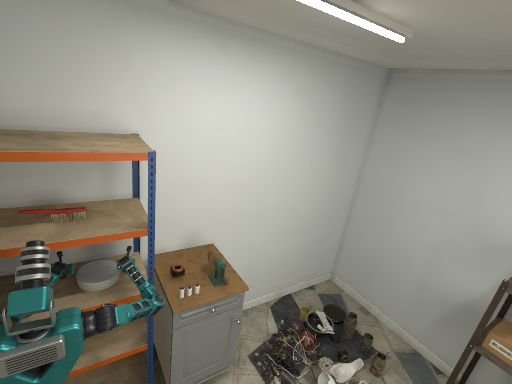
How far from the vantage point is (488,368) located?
7.243 ft

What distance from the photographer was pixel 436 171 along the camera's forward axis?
242.0 centimetres

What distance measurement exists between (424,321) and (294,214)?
1596 millimetres

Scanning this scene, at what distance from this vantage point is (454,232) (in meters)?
2.338

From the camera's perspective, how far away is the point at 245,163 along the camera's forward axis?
7.217 ft

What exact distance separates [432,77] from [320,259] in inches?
85.80

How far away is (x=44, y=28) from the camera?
4.260 feet

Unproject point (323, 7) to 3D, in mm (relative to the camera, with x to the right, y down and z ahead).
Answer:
(269, -734, 1081)

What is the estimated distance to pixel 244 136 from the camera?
2.103m

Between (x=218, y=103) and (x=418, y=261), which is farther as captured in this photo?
(x=418, y=261)

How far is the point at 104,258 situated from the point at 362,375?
90.80 inches

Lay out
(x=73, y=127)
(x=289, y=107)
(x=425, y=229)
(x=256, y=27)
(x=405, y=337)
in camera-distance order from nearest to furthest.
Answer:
(x=73, y=127)
(x=256, y=27)
(x=289, y=107)
(x=425, y=229)
(x=405, y=337)

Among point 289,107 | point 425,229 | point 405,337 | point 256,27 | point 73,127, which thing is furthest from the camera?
point 405,337

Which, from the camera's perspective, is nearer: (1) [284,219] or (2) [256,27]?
(2) [256,27]

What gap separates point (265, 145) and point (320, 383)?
6.534 ft

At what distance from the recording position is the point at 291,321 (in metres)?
2.719

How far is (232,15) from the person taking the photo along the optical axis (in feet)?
5.358

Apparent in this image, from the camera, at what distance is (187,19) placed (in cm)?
160.5

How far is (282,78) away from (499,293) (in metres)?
2.012

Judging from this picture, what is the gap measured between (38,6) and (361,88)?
7.953 ft

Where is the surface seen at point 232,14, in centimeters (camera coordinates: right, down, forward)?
(-13.9, -105.2, 161.1)

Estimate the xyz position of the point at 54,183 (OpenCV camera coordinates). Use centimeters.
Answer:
(-114.9, -4.8, 154.9)

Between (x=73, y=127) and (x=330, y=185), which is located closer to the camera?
(x=73, y=127)
